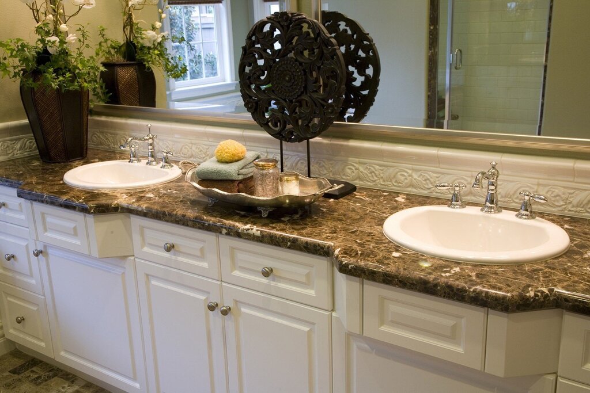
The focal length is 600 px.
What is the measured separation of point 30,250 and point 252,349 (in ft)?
3.43

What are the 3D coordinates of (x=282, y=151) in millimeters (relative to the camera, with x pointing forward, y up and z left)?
(2109, 159, 43)

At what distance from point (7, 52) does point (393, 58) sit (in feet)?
5.30

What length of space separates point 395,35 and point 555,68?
1.61 ft

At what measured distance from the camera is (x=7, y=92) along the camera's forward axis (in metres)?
2.58

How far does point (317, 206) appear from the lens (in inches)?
72.1

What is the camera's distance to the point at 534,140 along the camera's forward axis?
1.69 meters

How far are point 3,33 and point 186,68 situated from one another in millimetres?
777

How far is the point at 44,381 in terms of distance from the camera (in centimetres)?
251

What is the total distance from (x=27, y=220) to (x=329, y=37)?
131 centimetres

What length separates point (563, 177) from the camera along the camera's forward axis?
1.66 metres

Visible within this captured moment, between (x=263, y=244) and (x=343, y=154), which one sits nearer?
(x=263, y=244)

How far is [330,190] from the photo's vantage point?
188 cm

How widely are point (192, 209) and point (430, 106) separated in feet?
2.61

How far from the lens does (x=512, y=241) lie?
5.32 ft

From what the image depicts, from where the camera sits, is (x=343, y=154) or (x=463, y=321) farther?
(x=343, y=154)

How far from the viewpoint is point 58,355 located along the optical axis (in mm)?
2391

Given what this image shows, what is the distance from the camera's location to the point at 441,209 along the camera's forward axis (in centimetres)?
173

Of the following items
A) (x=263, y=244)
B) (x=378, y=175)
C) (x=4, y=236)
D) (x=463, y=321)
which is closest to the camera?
(x=463, y=321)

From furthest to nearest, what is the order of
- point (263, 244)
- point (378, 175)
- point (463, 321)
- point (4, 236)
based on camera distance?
point (4, 236) > point (378, 175) > point (263, 244) > point (463, 321)

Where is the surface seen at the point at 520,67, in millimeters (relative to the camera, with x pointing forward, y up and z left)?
(1665, 358, -622)

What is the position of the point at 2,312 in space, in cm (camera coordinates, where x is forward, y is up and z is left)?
(260, -50, 126)
